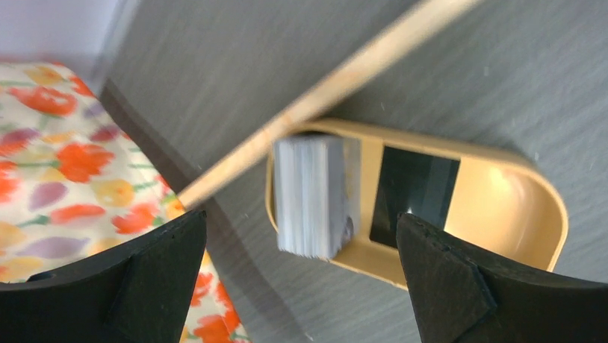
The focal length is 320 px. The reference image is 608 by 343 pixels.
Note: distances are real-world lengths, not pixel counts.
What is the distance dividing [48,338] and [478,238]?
0.244 m

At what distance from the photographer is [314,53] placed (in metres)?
0.249

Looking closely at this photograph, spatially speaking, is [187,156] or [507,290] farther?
[187,156]

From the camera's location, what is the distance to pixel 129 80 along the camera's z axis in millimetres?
353

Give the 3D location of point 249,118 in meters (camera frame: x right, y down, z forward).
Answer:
(-0.049, -0.048, 0.295)

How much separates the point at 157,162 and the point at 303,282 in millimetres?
213

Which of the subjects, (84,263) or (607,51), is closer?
(84,263)

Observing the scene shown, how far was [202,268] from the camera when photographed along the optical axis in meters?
0.291

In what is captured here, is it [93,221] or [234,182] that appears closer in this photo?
[93,221]

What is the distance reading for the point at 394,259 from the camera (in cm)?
24.9

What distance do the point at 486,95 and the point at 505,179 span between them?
5.7 centimetres

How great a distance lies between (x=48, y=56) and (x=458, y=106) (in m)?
0.380

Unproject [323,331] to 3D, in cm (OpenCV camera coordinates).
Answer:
(2.0, 16.5, 32.8)

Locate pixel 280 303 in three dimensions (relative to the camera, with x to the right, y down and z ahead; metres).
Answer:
(-0.025, 0.143, 0.345)

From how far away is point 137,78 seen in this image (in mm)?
347

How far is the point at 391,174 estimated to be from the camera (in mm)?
245

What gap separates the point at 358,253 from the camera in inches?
9.96

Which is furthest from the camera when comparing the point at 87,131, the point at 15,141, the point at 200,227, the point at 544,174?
the point at 87,131

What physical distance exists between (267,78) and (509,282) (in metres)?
0.243

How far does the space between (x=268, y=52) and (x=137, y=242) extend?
20.7 cm

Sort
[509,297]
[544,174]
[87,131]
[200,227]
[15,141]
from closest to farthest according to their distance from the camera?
[509,297]
[200,227]
[544,174]
[15,141]
[87,131]

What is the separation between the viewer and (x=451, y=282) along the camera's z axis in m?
0.091

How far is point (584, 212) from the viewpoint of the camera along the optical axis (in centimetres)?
19.9
